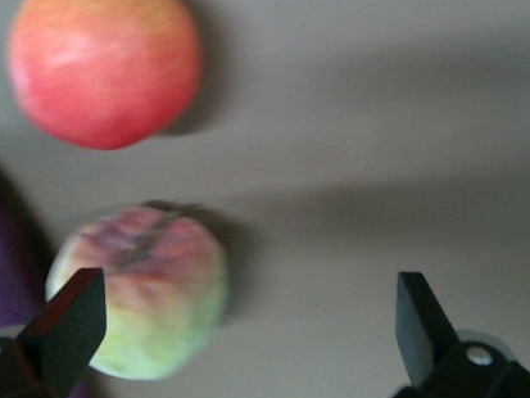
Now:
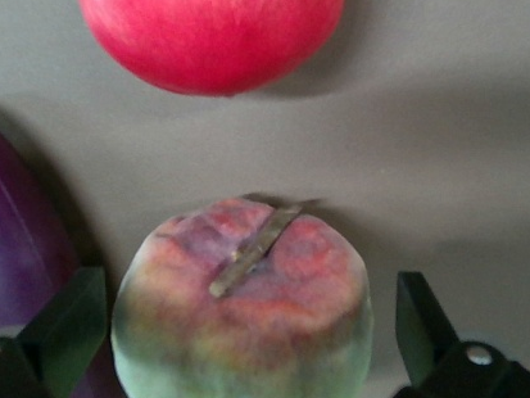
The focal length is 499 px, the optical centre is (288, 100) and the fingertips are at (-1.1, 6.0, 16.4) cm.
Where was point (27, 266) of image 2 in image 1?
out of view
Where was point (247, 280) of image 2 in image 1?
[135, 262]
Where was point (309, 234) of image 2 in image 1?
[182, 231]
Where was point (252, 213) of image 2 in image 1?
[148, 217]
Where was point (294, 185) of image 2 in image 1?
[182, 194]
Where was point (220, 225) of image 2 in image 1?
[124, 226]
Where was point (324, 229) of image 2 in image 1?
[193, 226]
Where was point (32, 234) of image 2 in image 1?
out of view
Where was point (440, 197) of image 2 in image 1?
[280, 200]
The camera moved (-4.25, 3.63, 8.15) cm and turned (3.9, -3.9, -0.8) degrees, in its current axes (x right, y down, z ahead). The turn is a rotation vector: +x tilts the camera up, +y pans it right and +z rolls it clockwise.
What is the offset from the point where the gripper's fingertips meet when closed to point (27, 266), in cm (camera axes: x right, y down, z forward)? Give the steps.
Match in image 1: out of view, so can't triangulate
Depth by eye ~ 17.5 cm
Right of the camera ~ -9.3 cm
Down from the camera ~ 5.9 cm
Offset = (right, down, depth) - fingertips = (-9.3, 5.9, 17.5) - (-1.1, 6.0, 16.4) = (-8.2, -0.1, 1.1) cm
Is that point where the fingertips would close? no
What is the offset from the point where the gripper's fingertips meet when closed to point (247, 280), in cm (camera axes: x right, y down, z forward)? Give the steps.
Match in image 1: (135, 262)
Lens distortion: small
With the camera's turn undone = (135, 262) rotated by (-3.9, 3.9, 0.8) degrees = (166, 295)
Disparity in x = 166 - 247 = -81 px
Pixels from centre = 166 - 288 = -122 px
Depth = (focal length * move right - pixels from centre * move ahead) / disparity = (499 * (-4.25) - (-122) * 8.15) / (-81) = (-2120.75 - (-994.3)) / (-81) = -1126.45 / (-81) = 13.9 cm
Right of the camera = (x - centre x) * depth / focal length = (247 - 288) * 13.9 / 499 = -1.1 cm
Down from the camera = (y - centre y) * depth / focal length = (280 - 100) * 13.9 / 499 = 5.0 cm
Offset = (right, down, depth) - fingertips = (-1.1, 5.0, 13.9) - (-1.1, 6.0, 16.4) = (0.0, -1.0, -2.5) cm
Is that point where the fingertips would close? maybe
